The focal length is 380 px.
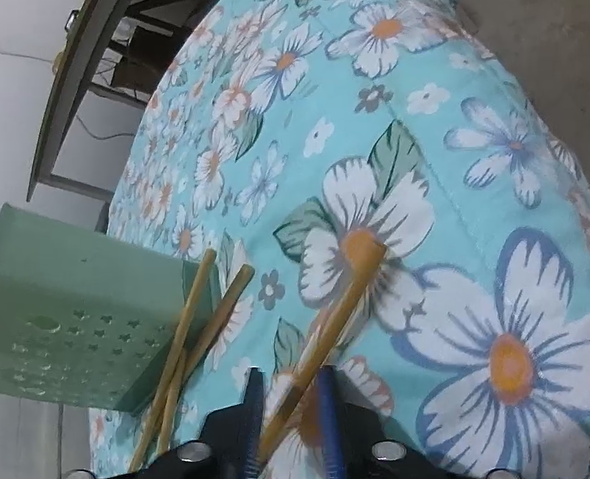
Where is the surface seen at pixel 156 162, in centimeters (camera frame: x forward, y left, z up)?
(42.8, 16.7, 9.7)

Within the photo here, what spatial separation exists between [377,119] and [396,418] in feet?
0.35

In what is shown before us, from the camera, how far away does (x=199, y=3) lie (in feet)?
4.73

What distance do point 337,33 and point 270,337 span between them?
165 millimetres

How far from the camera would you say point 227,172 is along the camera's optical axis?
0.24 metres

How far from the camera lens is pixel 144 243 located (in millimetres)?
369

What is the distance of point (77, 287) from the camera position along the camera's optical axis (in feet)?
0.55

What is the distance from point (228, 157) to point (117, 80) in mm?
1561

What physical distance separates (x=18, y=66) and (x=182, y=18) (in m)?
1.12

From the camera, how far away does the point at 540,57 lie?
58.2 centimetres

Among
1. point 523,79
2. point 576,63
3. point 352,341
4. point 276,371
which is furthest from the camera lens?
point 523,79

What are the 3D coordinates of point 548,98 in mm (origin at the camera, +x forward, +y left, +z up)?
(559, -478, 287)

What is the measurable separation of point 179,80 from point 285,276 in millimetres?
378

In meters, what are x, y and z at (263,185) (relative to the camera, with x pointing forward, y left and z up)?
(0.196, 0.017, 0.028)

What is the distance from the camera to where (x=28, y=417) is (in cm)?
120.6

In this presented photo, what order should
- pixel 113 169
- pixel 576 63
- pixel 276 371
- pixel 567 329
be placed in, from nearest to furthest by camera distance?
1. pixel 567 329
2. pixel 276 371
3. pixel 576 63
4. pixel 113 169

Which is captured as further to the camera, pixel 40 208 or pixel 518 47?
pixel 40 208

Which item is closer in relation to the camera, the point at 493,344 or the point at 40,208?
the point at 493,344

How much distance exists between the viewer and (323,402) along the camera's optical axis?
0.316 ft

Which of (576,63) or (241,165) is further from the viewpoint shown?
(576,63)

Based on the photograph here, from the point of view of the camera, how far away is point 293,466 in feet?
0.41

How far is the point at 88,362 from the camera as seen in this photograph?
211 mm

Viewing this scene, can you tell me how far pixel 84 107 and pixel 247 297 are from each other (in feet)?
7.25
